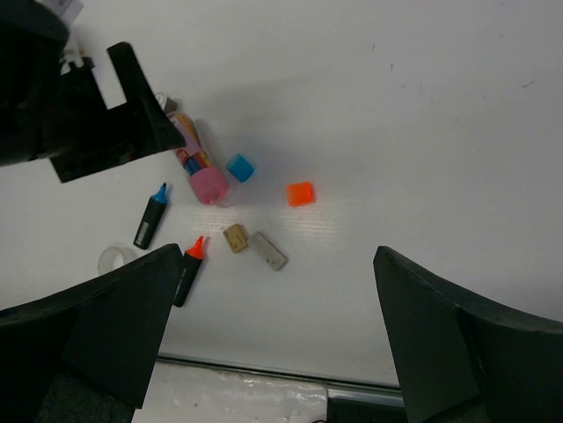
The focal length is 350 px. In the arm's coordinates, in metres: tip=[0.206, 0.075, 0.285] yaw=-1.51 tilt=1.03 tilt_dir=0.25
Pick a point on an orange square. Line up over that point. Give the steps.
Orange square: at (300, 193)
Spot straight below the gripper: (358, 254)
Error right in the picture: about -0.068 m
Error up in the picture: about 0.074 m
Picture right, in the arm's axes = (cos(yaw), sin(yaw)) = (cos(-1.51), sin(-1.51)) = (0.061, -0.998)
Picture up, in the arm's axes = (-sin(yaw), cos(yaw)) = (0.998, 0.061)
Move = error right * picture right + error up * picture up = -0.068 * (0.061, -0.998) + 0.074 * (0.998, 0.061) = (0.070, 0.072) m
Target = tip + move = (0.206, 0.075) + (0.070, 0.072) = (0.276, 0.147) m
Length of the move = sqrt(0.070^2 + 0.072^2) = 0.100 m
Lined up already (within 0.02 m)? 0.100 >= 0.02, so no
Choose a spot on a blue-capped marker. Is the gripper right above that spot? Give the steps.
Blue-capped marker: at (155, 209)
Spot straight below the gripper: (358, 254)
Error right in the picture: about -0.275 m
Error up in the picture: about 0.062 m
Picture right, in the arm's axes = (cos(yaw), sin(yaw)) = (cos(-1.51), sin(-1.51)) = (0.061, -0.998)
Picture up, in the arm's axes = (-sin(yaw), cos(yaw)) = (0.998, 0.061)
Move = error right * picture right + error up * picture up = -0.275 * (0.061, -0.998) + 0.062 * (0.998, 0.061) = (0.045, 0.278) m
Target = tip + move = (0.206, 0.075) + (0.045, 0.278) = (0.251, 0.353) m
Length of the move = sqrt(0.045^2 + 0.278^2) = 0.282 m
Lined up (within 0.02 m)? 0.282 >= 0.02, so no
